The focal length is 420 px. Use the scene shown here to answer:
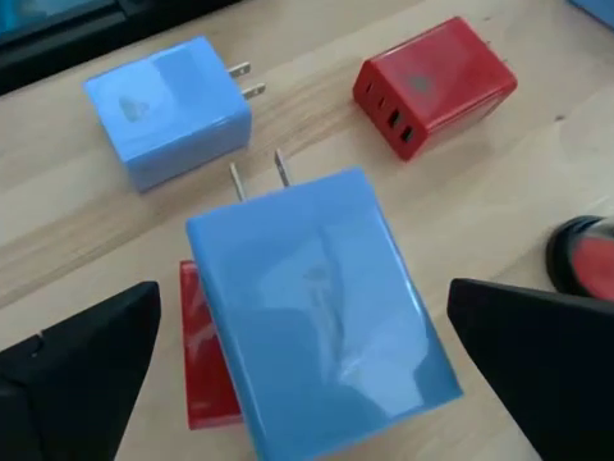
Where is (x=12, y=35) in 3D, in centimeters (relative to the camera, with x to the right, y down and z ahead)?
(-14.1, -9.3, 18.6)

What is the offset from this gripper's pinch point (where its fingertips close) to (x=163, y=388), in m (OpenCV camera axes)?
(-0.055, 0.041, 0.042)

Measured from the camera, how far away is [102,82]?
0.16 meters

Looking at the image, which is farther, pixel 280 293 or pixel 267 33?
pixel 267 33

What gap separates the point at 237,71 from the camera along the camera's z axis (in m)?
0.19

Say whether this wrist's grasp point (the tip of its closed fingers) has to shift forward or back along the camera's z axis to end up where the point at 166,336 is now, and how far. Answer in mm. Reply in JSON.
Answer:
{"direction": "forward", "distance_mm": 48}

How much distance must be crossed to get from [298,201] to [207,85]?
0.10 m

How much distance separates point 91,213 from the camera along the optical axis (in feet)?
0.55

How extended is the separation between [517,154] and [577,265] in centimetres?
6.0

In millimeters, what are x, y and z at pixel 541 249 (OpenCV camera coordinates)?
(107, 9, 200)

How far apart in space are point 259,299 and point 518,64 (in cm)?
22.2

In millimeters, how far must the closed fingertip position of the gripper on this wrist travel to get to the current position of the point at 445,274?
97

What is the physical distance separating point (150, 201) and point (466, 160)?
150 mm

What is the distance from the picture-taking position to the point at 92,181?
173mm

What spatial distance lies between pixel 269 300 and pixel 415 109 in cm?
12.7

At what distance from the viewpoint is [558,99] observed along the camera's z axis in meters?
0.23

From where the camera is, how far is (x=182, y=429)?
14.8 cm

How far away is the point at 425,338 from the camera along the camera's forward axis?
8.9 cm

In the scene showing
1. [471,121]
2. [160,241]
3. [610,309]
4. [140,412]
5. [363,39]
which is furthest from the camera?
[363,39]

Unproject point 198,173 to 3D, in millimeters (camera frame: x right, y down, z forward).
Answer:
(-49, -25, 183)

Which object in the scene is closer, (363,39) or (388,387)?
(388,387)

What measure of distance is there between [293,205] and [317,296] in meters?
0.02

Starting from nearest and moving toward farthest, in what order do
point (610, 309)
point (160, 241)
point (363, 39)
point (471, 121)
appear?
1. point (610, 309)
2. point (160, 241)
3. point (471, 121)
4. point (363, 39)

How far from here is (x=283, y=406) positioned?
8.0cm

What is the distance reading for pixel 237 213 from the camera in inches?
3.58

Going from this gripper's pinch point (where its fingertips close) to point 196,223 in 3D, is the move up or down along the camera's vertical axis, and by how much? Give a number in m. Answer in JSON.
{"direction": "up", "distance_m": 0.020}

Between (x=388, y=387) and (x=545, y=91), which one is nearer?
(x=388, y=387)
